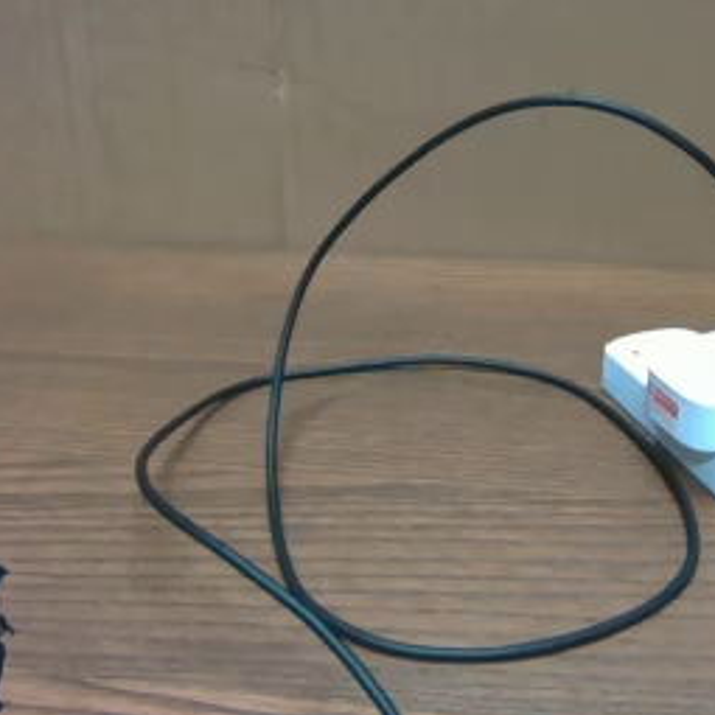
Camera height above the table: 25.5 centimeters
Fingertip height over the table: 18.2 centimeters
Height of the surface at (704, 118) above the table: 10.3 centimeters
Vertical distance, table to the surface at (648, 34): 15.5 centimeters
